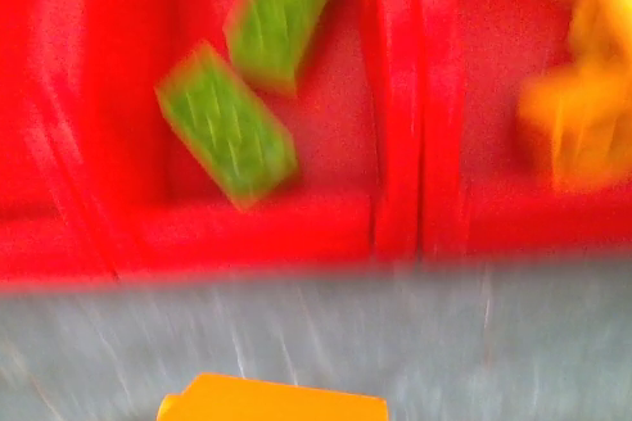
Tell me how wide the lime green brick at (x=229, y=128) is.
0.036 m
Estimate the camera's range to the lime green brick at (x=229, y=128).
0.216 m
